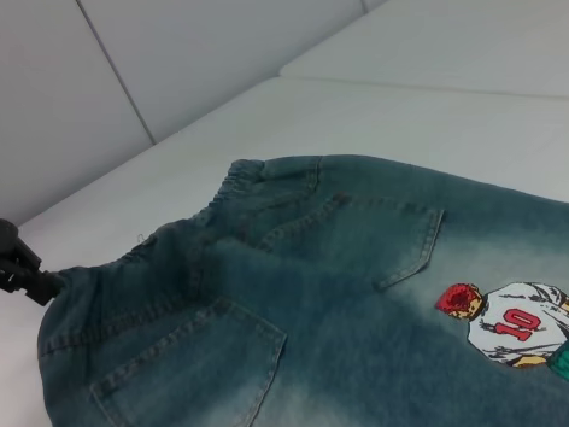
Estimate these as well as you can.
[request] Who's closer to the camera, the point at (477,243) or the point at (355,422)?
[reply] In this photo, of the point at (477,243) and the point at (355,422), the one closer to the camera is the point at (355,422).
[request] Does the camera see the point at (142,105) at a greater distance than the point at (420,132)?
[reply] yes
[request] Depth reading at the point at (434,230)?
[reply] From where the picture was taken, the point at (434,230) is about 51.4 centimeters away.
